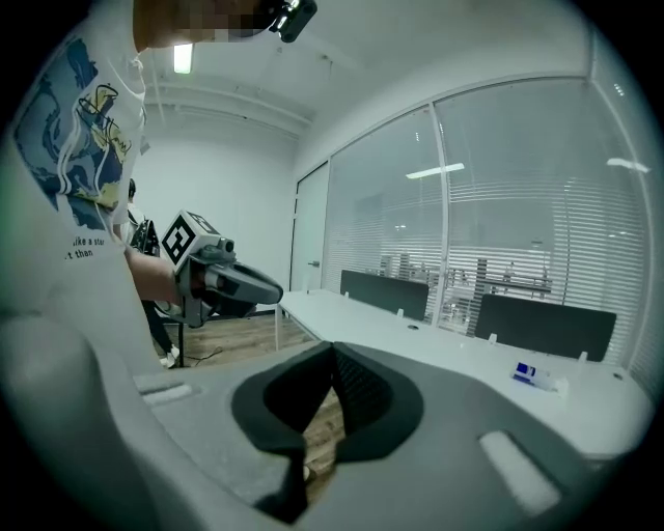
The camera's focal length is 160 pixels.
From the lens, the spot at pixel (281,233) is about 240.9 centimetres away.
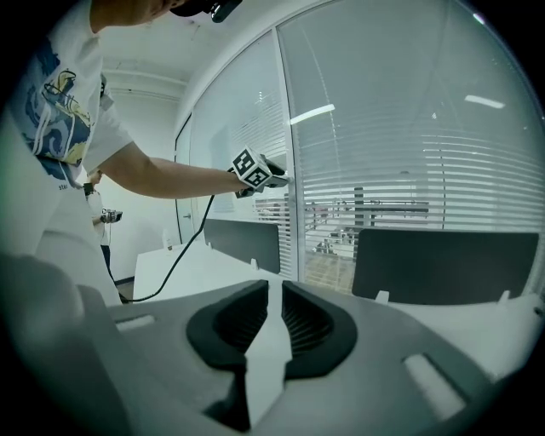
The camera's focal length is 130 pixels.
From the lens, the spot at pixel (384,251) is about 27.6 centimetres away.
